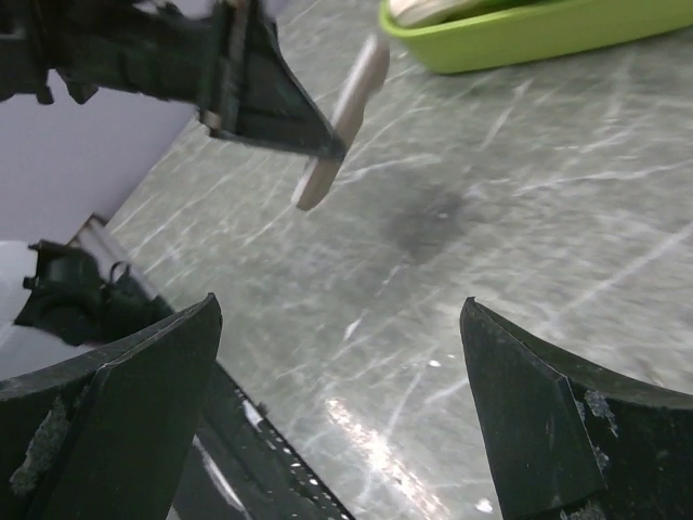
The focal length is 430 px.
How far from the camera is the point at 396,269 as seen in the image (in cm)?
40.9

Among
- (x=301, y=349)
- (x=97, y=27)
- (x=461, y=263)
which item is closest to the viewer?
(x=97, y=27)

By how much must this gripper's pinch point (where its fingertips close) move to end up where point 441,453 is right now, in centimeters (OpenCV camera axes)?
(7.1, 12.9, 17.2)

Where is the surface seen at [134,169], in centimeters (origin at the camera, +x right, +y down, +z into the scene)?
(-37.9, -15.2, 73.0)

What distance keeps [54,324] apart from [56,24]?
29.3 centimetres

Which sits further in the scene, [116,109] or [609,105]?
[116,109]

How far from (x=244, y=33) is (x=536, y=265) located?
0.907 ft

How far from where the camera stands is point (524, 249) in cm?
36.2

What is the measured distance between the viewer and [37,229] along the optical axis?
673mm

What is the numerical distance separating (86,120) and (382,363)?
601 mm

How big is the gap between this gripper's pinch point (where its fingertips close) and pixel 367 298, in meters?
0.262

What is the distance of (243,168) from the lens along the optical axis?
1.932ft

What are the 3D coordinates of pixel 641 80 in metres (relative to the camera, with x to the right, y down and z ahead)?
(0.259, -0.160, 0.380)

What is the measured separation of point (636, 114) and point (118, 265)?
0.655 m

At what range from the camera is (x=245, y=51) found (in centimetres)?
26.1

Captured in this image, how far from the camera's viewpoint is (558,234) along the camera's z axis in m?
0.354

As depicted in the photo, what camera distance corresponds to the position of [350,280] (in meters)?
0.428

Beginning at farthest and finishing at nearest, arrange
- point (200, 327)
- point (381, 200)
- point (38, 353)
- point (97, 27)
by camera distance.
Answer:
point (38, 353), point (381, 200), point (97, 27), point (200, 327)

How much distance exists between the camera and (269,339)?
1.448 feet

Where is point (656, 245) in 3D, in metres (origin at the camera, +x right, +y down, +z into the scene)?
(0.227, -0.009, 0.317)

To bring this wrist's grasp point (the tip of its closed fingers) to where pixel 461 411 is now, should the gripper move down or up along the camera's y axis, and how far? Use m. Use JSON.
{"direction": "down", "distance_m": 0.100}

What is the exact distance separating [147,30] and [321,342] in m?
0.285

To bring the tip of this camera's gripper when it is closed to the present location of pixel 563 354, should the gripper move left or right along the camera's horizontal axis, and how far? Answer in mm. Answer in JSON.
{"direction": "right", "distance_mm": 53}

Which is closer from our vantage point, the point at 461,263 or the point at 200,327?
the point at 200,327

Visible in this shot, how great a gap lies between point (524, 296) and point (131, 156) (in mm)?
669

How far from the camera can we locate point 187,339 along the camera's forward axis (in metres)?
0.122

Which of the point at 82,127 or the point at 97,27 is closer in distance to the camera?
the point at 97,27
